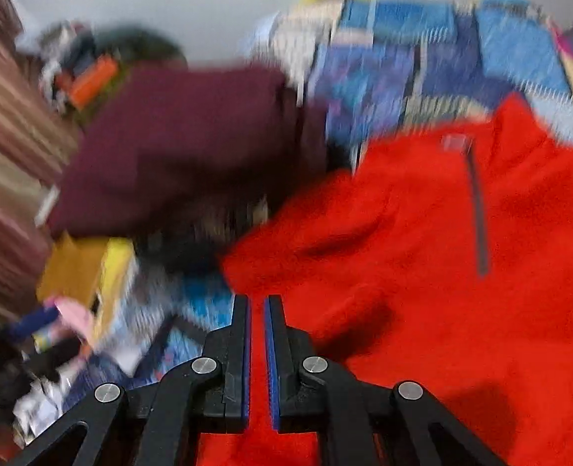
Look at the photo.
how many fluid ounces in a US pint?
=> 16 fluid ounces
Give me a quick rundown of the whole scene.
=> A dark gripper with bolted fingers reaches in from the bottom over a pile of fabric. A bright red piece fills much of the right side, with a dark maroon one at upper left and blue-and-white patterned cloth behind. The left edge is blurry, with some yellow and pink showing.
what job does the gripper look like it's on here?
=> Probably picking up or sorting clothes
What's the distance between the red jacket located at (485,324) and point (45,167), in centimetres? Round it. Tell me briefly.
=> roughly 183 cm
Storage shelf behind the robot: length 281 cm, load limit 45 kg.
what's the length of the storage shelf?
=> The storage shelf is 281 cm long.
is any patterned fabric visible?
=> Yes, blue and white
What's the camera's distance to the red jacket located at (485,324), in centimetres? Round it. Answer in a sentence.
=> The depth is 19 cm.
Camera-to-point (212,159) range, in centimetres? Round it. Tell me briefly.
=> About 23 cm.
